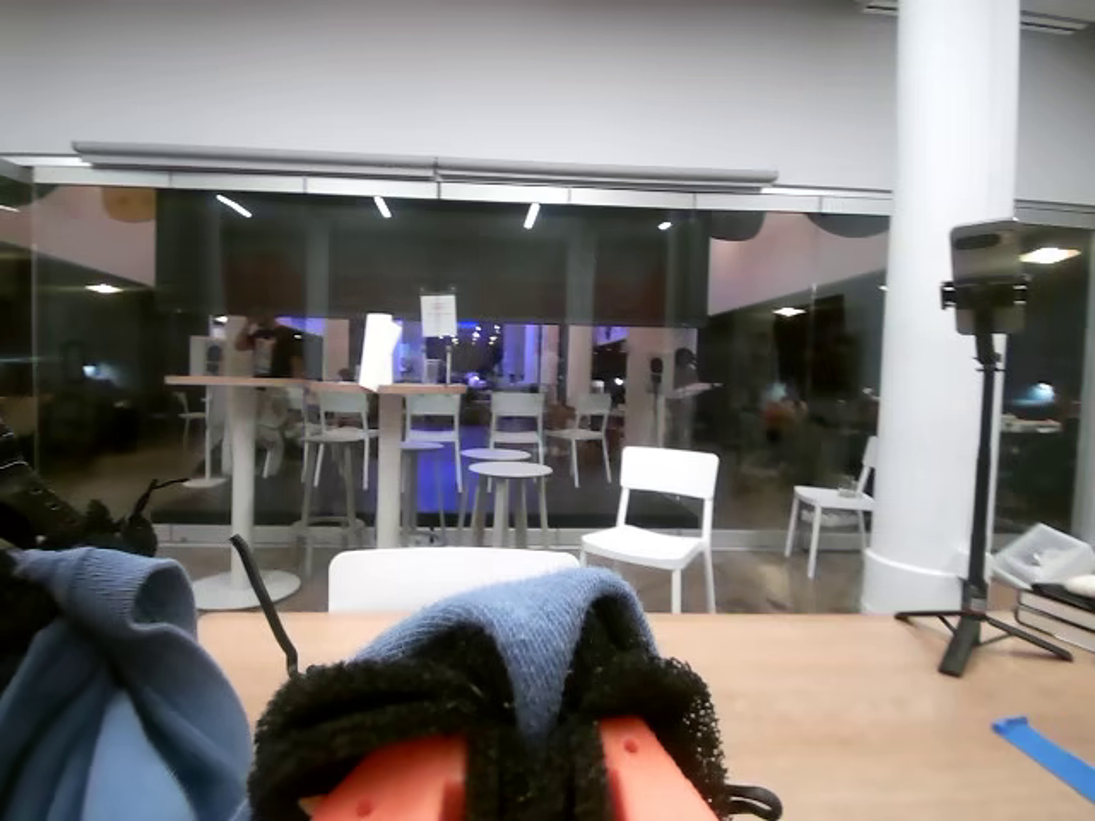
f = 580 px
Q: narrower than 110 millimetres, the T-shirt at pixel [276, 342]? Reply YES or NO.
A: NO
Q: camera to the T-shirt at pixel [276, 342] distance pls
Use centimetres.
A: About 282.9 centimetres.
